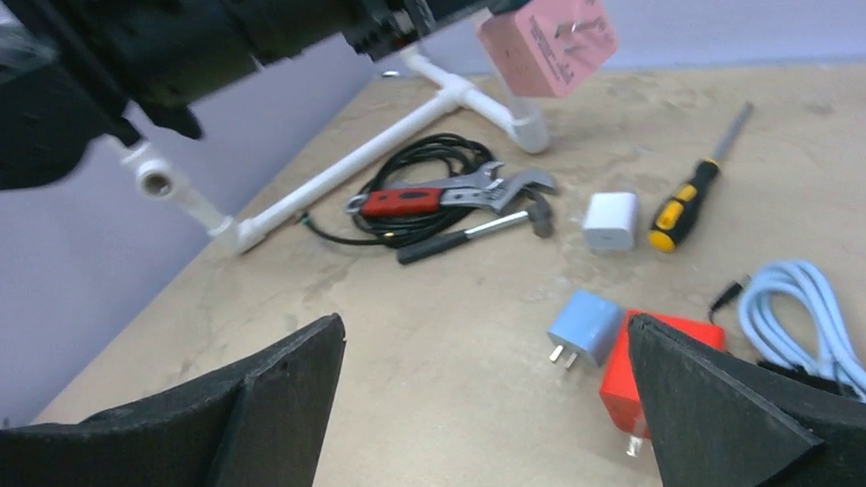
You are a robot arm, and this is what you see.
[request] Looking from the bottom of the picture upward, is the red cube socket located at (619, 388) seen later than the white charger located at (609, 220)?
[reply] No
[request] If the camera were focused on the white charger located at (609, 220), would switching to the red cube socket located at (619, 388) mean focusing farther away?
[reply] No
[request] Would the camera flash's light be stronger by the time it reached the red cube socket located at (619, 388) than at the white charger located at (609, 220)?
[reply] Yes
